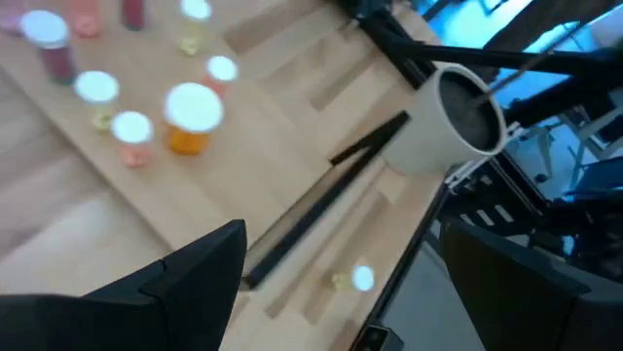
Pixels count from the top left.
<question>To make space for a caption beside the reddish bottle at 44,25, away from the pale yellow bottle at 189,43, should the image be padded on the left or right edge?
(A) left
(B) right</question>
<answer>(A)</answer>
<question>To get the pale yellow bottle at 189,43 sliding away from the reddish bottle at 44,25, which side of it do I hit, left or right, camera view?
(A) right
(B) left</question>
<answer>(B)</answer>
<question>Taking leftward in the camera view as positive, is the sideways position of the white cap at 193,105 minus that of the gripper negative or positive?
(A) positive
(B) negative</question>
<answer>(A)</answer>
